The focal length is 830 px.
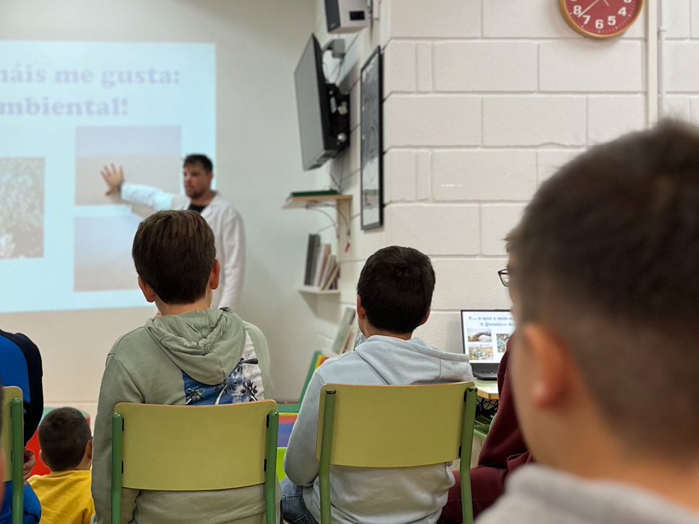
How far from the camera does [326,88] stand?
4.13m

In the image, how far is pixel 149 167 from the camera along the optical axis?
17.1 ft

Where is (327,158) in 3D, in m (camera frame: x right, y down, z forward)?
(-0.12, -0.54, 4.34)

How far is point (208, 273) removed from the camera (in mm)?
1902

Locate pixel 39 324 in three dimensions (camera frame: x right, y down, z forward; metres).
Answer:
(-1.92, 0.39, 5.04)

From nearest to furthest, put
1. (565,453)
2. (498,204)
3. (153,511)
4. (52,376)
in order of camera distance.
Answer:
(565,453), (153,511), (498,204), (52,376)

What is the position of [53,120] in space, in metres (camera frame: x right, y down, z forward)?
(-1.83, -0.88, 5.09)

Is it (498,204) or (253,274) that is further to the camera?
(253,274)

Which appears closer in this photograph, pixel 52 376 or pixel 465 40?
pixel 465 40

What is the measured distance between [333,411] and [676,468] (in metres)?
1.20

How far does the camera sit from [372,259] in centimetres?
206

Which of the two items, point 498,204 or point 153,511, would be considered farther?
point 498,204

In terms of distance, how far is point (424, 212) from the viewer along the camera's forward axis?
3305 mm

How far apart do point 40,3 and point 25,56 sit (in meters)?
0.35

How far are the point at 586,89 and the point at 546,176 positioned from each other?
2.90 meters

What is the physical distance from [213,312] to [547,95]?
2015mm

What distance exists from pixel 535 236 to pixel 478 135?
2774mm

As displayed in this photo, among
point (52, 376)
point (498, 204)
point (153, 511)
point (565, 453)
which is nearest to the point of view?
point (565, 453)

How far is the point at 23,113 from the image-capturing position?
506cm

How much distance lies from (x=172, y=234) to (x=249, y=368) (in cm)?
36

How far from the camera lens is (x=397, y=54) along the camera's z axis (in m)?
3.31

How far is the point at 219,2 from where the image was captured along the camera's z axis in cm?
527

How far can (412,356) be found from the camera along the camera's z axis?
197 centimetres
